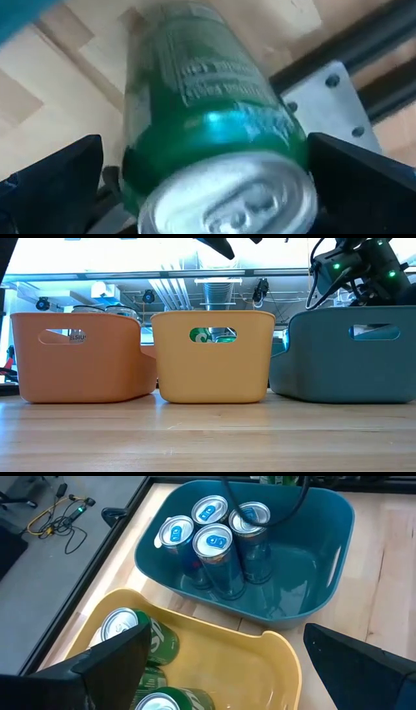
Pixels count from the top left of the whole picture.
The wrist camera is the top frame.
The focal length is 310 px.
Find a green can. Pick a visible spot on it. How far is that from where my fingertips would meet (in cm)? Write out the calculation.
Where the fingertips would meet: at (211, 149), depth ≈ 10.9 cm
Green can: at (208, 118), depth ≈ 8.6 cm
Ahead = object depth − fingertip depth = 8.6 − 10.9 = -2.3 cm
Right of the fingertips ≈ -0.3 cm
Down from the fingertips ≈ -1.2 cm
Distance = √(ahead² + right² + down²) = √((-2.3)² + (-0.3)² + (-1.2)²) = 2.6 cm
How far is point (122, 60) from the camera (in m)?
0.191
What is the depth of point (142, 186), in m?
0.088
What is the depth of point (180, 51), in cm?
12.1
